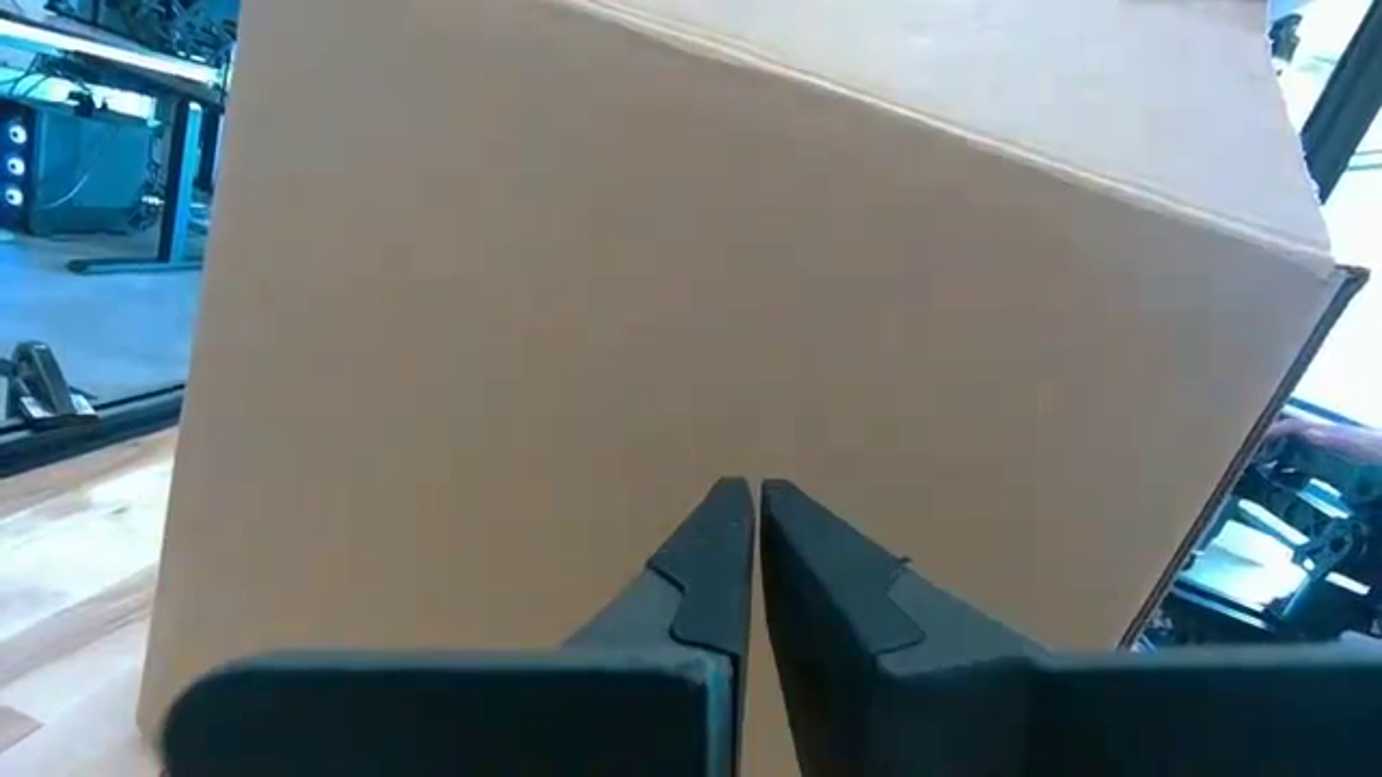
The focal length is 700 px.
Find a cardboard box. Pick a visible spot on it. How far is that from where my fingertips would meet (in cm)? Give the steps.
Where the fingertips would meet: at (761, 517), depth ≈ 11.0 cm
Cardboard box: at (886, 251), depth ≈ 13.6 cm
Forward = object depth - fingertip depth = 13.6 - 11.0 = 2.6 cm
Right of the fingertips ≈ 2.7 cm
Down from the fingertips ≈ -4.7 cm
Straight-line distance = sqrt(forward^2 + right^2 + down^2) = sqrt(2.6^2 + 2.7^2 + (-4.7)^2) = 6.0 cm
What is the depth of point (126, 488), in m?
0.350
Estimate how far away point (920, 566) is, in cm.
15.2
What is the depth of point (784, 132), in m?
0.133
